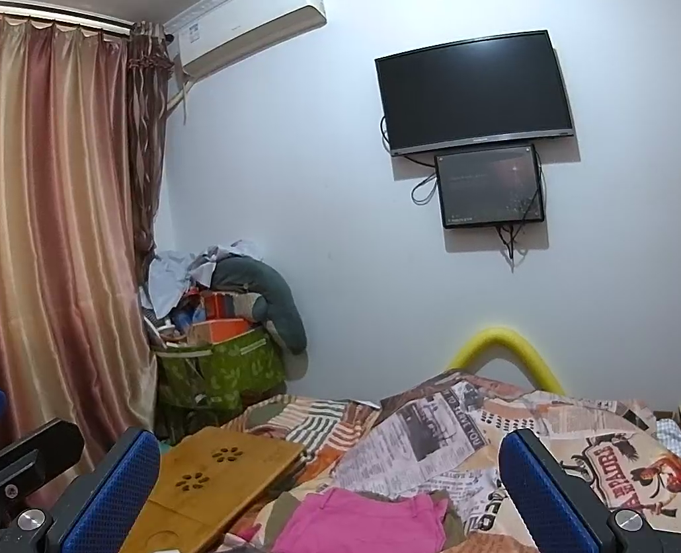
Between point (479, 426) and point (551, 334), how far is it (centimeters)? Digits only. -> 90
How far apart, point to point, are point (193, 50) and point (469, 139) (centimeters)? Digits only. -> 150
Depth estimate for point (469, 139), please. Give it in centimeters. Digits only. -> 143
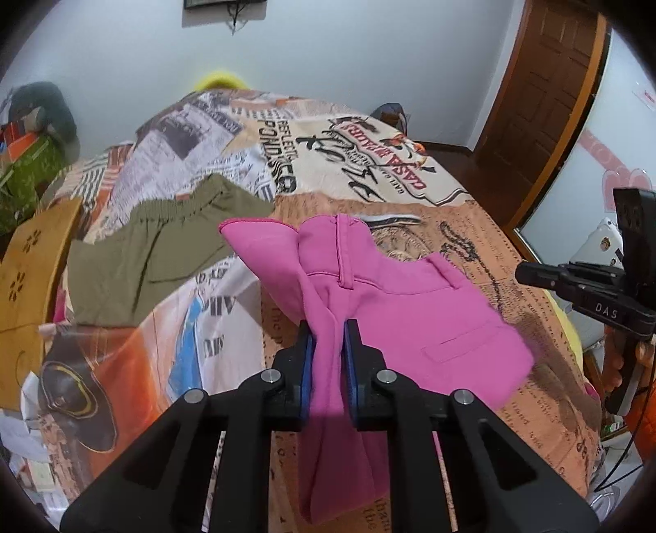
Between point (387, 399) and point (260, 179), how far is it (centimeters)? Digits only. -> 36
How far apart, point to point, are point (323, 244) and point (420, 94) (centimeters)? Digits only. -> 186
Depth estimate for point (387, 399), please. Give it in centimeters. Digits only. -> 7
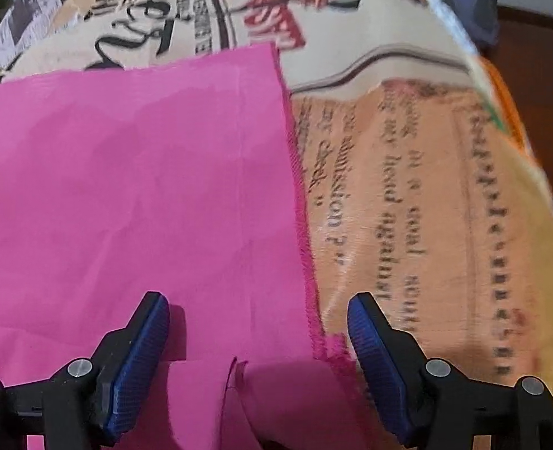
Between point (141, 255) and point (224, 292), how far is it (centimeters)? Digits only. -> 4
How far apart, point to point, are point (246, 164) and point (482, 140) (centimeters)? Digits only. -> 12
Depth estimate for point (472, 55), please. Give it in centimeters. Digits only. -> 21
